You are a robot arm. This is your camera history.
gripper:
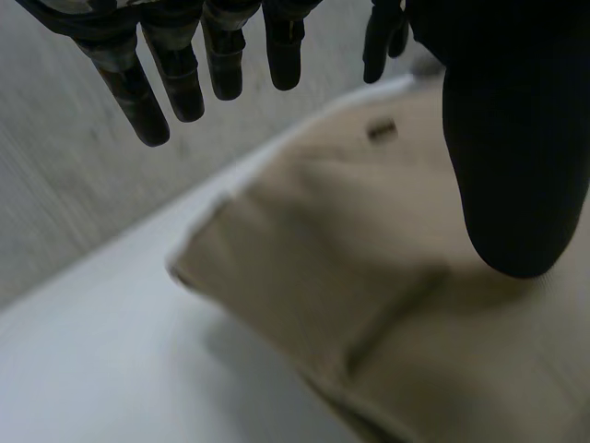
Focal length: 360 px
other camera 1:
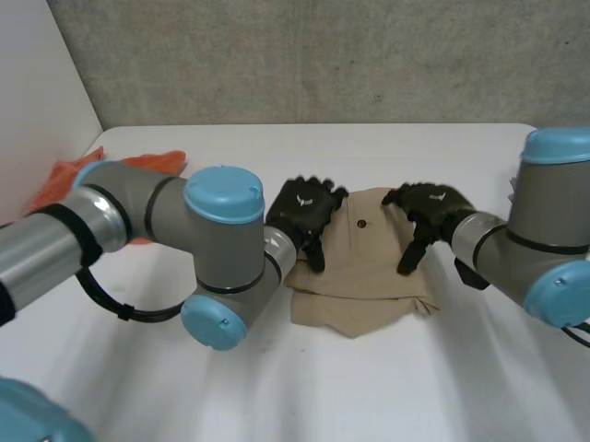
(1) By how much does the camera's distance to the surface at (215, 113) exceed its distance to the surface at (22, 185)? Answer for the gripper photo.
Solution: 169 millimetres.
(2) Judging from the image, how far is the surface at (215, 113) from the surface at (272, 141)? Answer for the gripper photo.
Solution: 128 millimetres.
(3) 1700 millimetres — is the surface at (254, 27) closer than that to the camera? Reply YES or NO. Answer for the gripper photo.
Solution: YES.
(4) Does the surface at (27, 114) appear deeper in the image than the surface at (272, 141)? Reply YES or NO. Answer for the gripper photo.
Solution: NO.
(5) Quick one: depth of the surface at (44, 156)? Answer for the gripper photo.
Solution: 501 millimetres.
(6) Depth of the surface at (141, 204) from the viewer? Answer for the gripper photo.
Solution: 588 millimetres.
